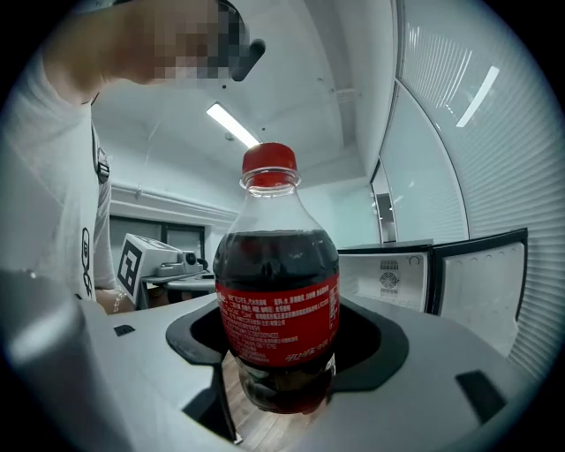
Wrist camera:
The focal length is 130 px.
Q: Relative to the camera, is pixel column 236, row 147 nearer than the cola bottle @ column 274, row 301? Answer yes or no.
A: no
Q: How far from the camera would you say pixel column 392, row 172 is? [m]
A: 1.203 metres
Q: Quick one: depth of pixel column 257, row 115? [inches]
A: 72.4 inches
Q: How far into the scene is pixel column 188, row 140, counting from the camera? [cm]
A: 195.6 centimetres
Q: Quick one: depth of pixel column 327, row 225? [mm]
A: 2542 millimetres
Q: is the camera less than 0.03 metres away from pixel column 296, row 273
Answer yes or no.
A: no
